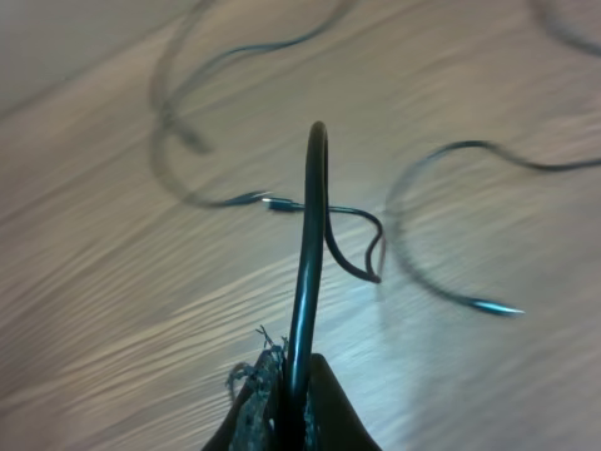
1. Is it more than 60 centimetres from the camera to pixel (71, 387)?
no
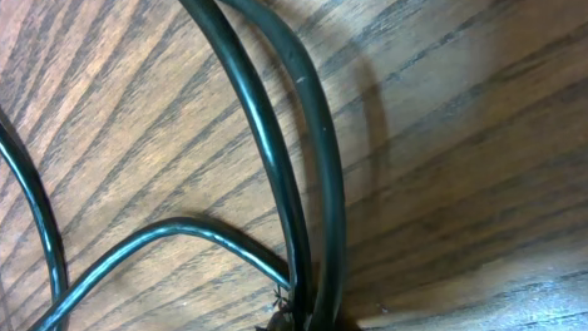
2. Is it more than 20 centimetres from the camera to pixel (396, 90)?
no
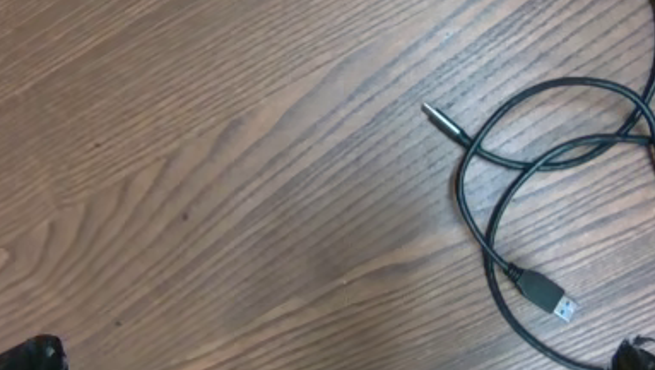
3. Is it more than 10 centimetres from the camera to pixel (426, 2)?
yes
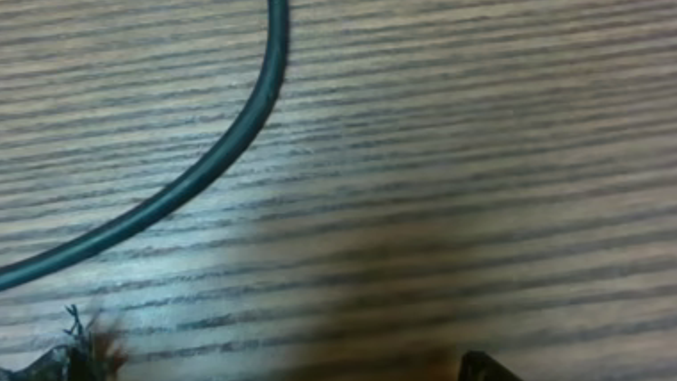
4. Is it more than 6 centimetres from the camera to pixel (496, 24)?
yes
